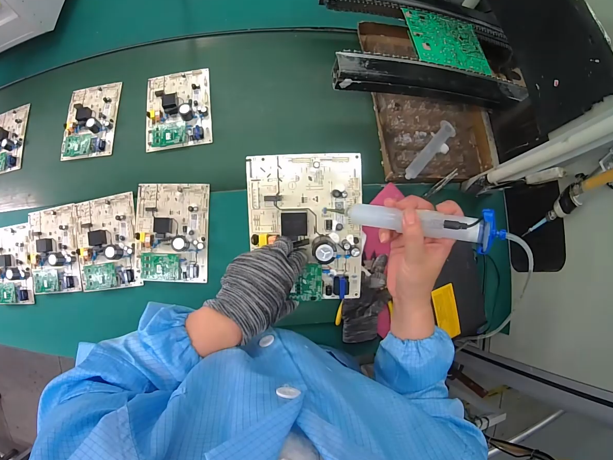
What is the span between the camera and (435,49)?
21.00 inches

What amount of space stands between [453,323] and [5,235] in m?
1.02

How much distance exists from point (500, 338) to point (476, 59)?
0.62m

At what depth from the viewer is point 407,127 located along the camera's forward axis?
64.3cm

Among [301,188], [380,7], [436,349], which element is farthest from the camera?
[380,7]

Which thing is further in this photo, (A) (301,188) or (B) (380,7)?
(B) (380,7)

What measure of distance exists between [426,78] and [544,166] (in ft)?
0.87

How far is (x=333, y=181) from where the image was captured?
15.75 inches

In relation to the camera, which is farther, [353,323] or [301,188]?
[353,323]

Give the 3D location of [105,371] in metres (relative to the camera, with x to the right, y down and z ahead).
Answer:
(-0.200, 0.148, 0.255)

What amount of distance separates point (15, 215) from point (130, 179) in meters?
0.34

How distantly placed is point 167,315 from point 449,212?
33.1cm

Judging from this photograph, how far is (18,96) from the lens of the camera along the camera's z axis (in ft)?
1.78

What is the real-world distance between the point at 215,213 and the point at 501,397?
6.354ft

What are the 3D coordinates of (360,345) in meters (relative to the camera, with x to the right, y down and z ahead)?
(0.111, 0.225, 0.595)

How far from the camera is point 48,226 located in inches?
20.77

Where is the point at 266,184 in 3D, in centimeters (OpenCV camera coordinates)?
(-5.1, -5.8, 40.1)

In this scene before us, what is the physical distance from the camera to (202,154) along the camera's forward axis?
0.61 meters

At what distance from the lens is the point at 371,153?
656 millimetres

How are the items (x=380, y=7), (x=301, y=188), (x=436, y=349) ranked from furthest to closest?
(x=380, y=7) → (x=301, y=188) → (x=436, y=349)

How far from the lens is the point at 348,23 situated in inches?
27.17

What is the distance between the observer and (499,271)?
62.4cm
